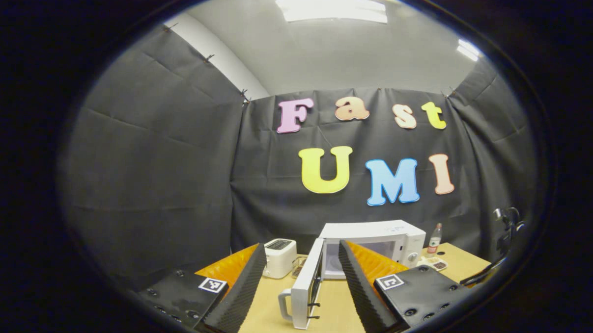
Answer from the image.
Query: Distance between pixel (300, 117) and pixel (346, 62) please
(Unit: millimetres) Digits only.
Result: 1731
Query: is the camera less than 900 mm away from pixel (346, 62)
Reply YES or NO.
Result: NO
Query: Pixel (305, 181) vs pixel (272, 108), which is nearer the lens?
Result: pixel (305, 181)
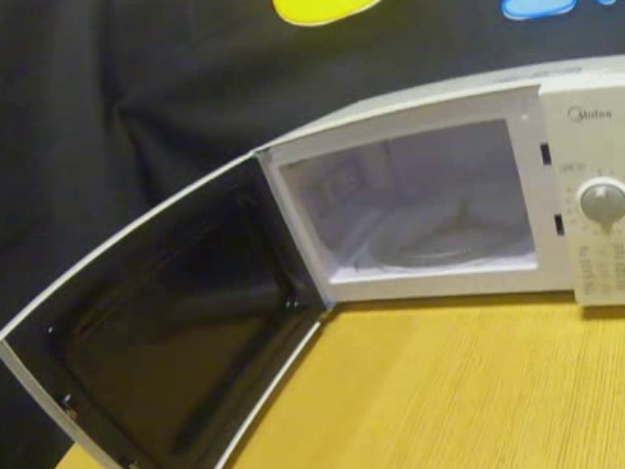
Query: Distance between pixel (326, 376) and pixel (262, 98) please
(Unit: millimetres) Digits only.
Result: 659
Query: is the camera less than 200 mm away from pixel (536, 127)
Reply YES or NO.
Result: NO
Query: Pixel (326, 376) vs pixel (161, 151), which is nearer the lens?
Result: pixel (326, 376)
